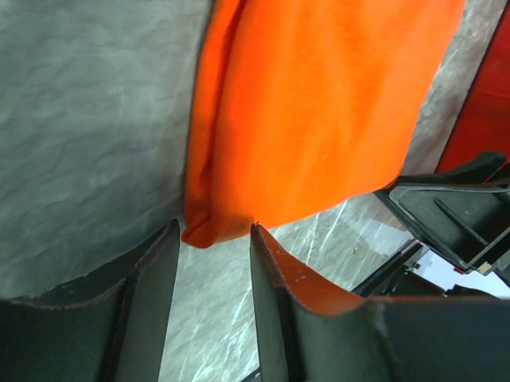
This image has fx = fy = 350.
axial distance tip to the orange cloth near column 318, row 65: 6 cm.
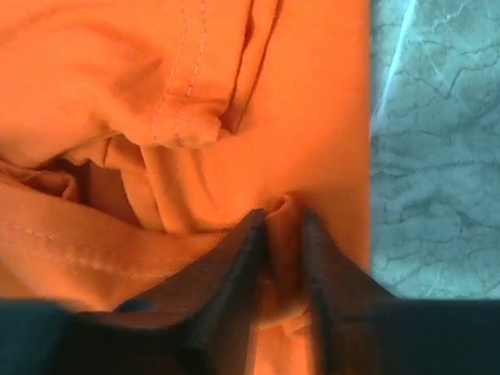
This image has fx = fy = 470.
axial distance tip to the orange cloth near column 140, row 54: 3 cm.
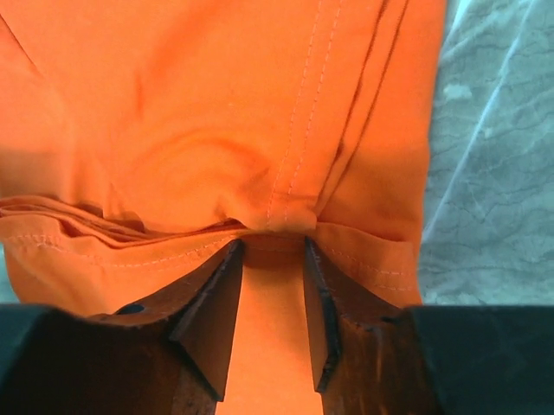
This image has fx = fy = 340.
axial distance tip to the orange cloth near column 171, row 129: 3 cm.
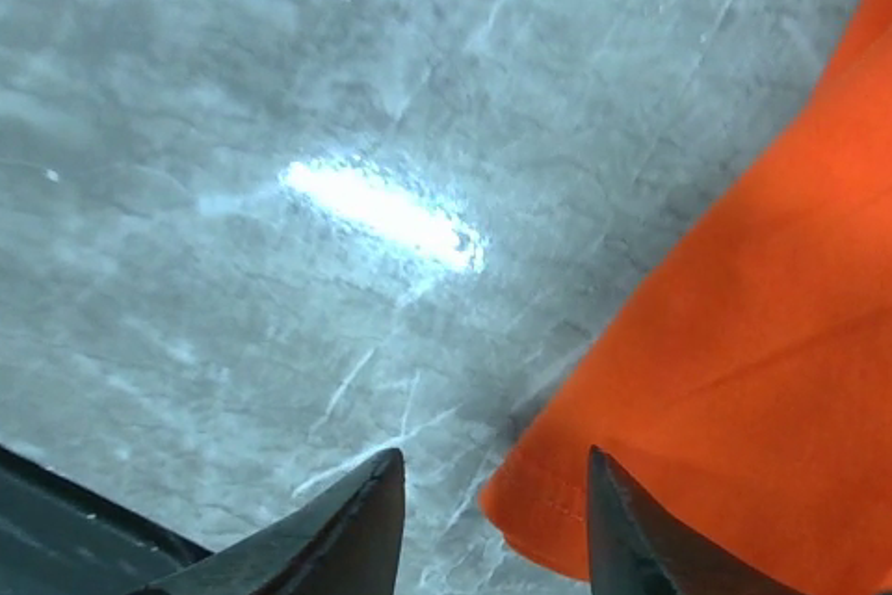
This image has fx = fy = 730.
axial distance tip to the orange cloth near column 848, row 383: 2 cm.
